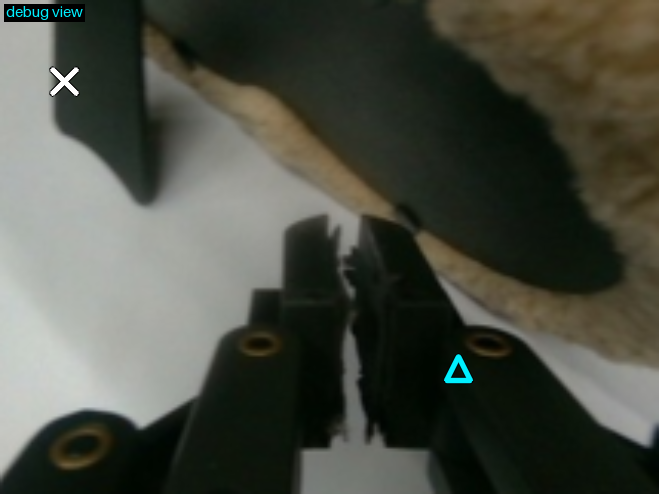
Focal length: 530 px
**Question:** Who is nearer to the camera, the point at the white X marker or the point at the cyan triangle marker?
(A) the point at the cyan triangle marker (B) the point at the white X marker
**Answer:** (A)

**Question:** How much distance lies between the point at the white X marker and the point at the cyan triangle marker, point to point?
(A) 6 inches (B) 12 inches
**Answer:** (A)

